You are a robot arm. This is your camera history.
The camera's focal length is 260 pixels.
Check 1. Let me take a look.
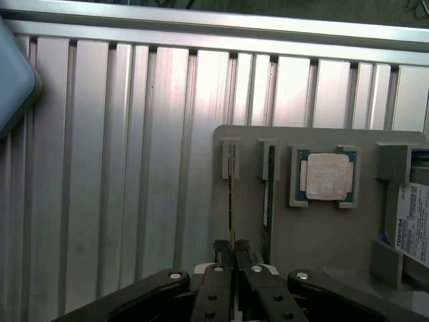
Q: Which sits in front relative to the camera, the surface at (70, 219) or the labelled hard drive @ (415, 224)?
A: the labelled hard drive @ (415, 224)
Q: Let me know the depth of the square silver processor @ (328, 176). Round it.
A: 0.24 m
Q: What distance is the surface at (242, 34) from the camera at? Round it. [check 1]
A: 0.26 m
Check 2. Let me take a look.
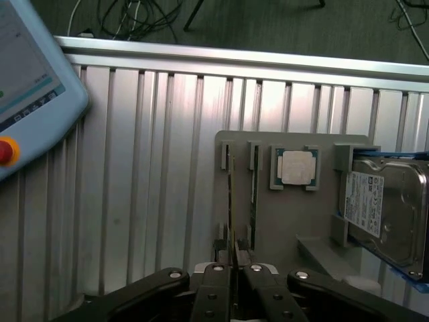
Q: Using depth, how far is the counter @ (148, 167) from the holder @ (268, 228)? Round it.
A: 0.18 m
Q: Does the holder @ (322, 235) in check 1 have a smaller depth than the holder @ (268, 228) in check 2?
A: yes
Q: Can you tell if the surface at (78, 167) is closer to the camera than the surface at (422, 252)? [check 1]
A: no
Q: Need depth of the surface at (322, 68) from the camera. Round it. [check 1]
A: 0.26 m
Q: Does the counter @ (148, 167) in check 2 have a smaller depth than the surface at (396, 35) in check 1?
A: no
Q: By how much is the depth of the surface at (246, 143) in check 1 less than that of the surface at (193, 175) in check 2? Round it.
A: 0.11 m
